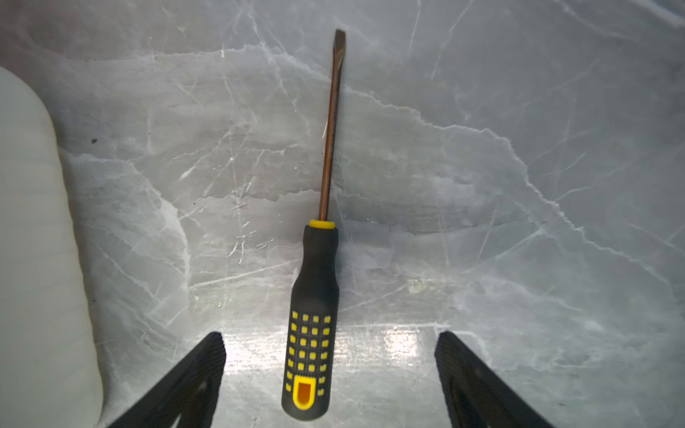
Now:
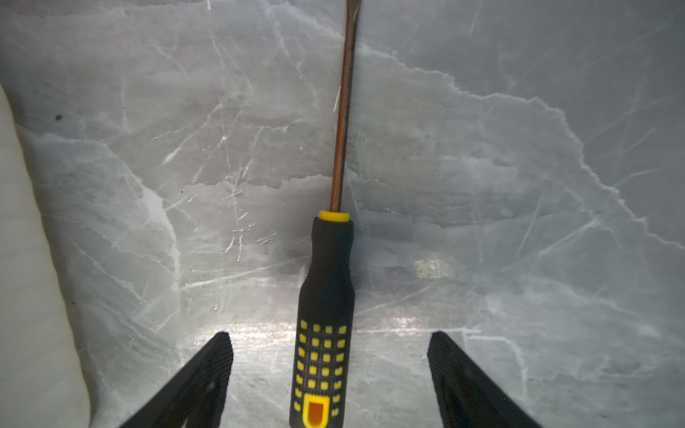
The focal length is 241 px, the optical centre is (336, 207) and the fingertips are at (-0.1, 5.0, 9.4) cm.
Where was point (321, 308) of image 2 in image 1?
[309, 301]
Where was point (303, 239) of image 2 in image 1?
[296, 244]
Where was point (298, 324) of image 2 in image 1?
[290, 316]
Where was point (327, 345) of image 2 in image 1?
[314, 332]
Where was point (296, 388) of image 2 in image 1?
[288, 371]
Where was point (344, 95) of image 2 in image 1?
[330, 125]
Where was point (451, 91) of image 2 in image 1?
[418, 123]
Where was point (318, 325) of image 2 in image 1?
[307, 315]
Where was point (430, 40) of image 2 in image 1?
[401, 83]
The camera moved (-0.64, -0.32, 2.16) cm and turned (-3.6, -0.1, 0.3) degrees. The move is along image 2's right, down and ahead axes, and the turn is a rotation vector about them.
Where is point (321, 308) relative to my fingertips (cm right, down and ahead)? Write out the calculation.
In image 1: (309, 301)
Lens distortion: small
Corrected for the turn = (309, 301) rotated by (3.6, 0.1, -0.3) degrees = (310, 284)
Parallax in y = 284 - 308 = -24 px
Pixels from centre = 284 - 207 = 77 px
Depth = (focal length * move down - pixels from centre * move ahead) / parallax = (241 * (-0.32) - 77 * 2.16) / (-24) = (-77.12 - 166.32) / (-24) = -243.44 / (-24) = 10.1 cm
Right of the camera: about -0.6 cm
Down from the camera: about 4.0 cm
Offset = (right, down, depth) - fingertips = (-0.6, 4.0, 10.1) - (-0.1, 5.0, 9.4) = (-0.5, -1.0, 0.7) cm
Between the fingers? maybe
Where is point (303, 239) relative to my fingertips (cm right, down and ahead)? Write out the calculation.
In image 1: (296, 244)
Lens distortion: small
Corrected for the turn = (296, 244) rotated by (3.6, 0.1, -0.3) degrees = (297, 229)
Parallax in y = 229 - 239 = -10 px
Pixels from centre = 229 - 207 = 22 px
Depth = (focal length * move down - pixels from centre * move ahead) / parallax = (241 * (-0.32) - 22 * 2.16) / (-10) = (-77.12 - 47.52) / (-10) = -124.64 / (-10) = 12.5 cm
Right of the camera: about -1.7 cm
Down from the camera: about 1.5 cm
Offset = (right, down, depth) - fingertips = (-1.7, 1.5, 12.5) - (-0.1, 5.0, 9.4) = (-1.6, -3.5, 3.1) cm
Between the fingers? no
